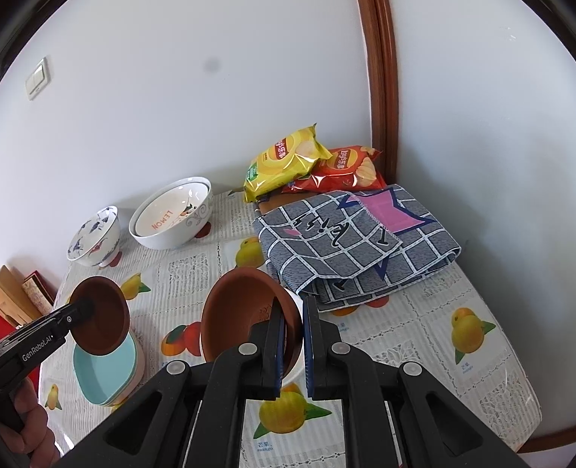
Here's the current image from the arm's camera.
Pixel <185, 221> from pixel <363, 124>, distance, in m? Number only. -> 0.490
What's the depth of pixel <195, 166> in this frame, in m? Number only. -> 0.507
Pixel <185, 221> is how far from the camera, in m? Number only. -> 0.367
How much distance separates the camera from pixel <230, 105>, in m? Number only. -> 0.446
